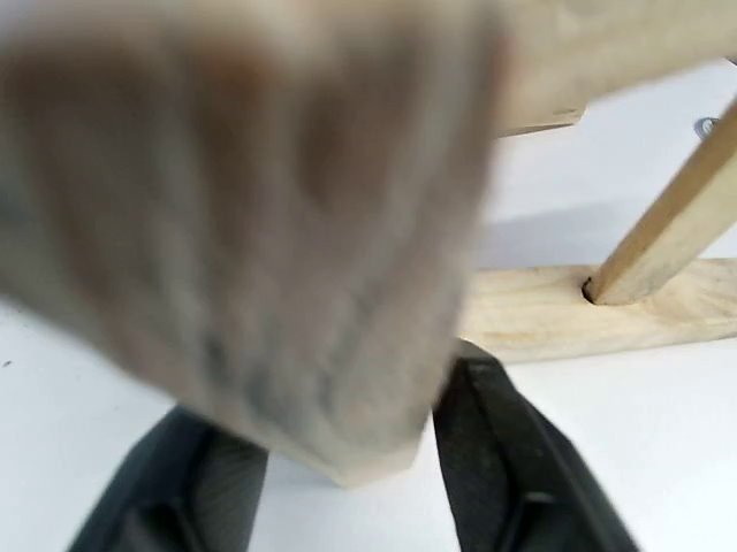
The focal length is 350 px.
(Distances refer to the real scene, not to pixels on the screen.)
For the log: distance between pixel 447,457 and pixel 230,82?
Around 0.08 m.
Report the depth value at pixel 304,21.
Roughly 0.06 m from the viewpoint.
How far is pixel 192,436 from me, looking through this camera?
Looks like 0.06 m.
Pixel 501,390 is how far from the camera?
Estimated at 0.07 m.
Pixel 447,457 is how far from the camera?
0.08 m or so.
Determine whether pixel 230,82 is located at a distance greater than 0.04 m from the camera. Write 1 for yes and 0 for no.
1
Looking at this photo, what's the depth of pixel 296,90?
About 0.06 m.
